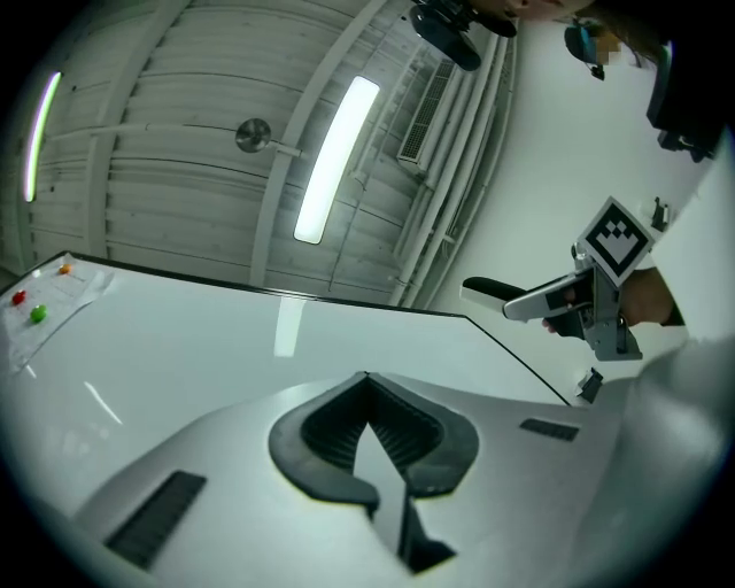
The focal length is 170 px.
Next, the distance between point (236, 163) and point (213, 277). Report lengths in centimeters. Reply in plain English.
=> Point (236, 163) and point (213, 277) are 94.4 centimeters apart.
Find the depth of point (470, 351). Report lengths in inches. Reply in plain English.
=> From the lens, point (470, 351) is about 14.2 inches away.
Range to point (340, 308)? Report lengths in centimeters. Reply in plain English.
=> Point (340, 308) appears at a camera distance of 35.1 centimeters.
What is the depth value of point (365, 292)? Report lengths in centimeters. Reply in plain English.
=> Point (365, 292) is at a depth of 187.3 centimeters.
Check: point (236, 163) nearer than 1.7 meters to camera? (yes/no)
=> Yes
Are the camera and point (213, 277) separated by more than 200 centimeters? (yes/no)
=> No
